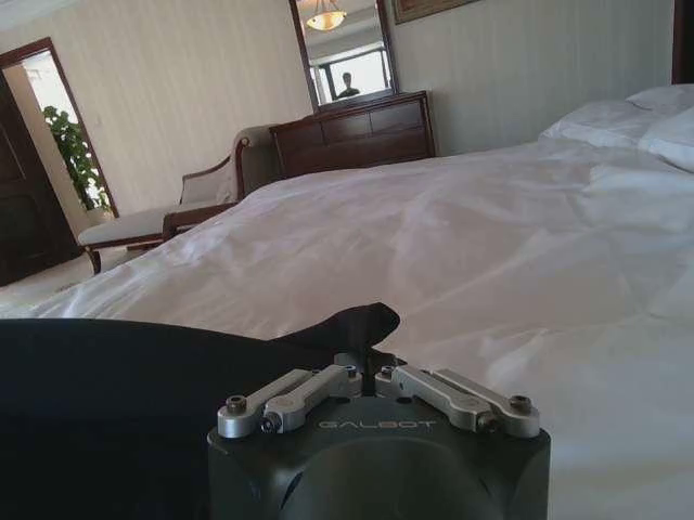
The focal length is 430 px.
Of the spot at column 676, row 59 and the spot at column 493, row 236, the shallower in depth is the spot at column 493, row 236.
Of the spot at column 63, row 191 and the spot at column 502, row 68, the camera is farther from the spot at column 63, row 191.
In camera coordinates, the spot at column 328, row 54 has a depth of 3.29m.
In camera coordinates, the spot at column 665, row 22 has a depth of 2.72m.
